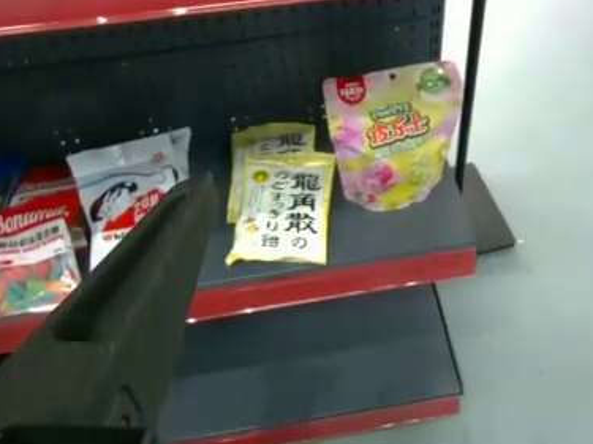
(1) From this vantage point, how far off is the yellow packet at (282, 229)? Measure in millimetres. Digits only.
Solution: 698
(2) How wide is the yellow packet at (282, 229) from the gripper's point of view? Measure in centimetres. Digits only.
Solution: 11.8
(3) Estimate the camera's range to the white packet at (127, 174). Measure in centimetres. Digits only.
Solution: 73.0
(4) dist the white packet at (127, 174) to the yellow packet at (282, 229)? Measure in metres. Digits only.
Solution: 0.239
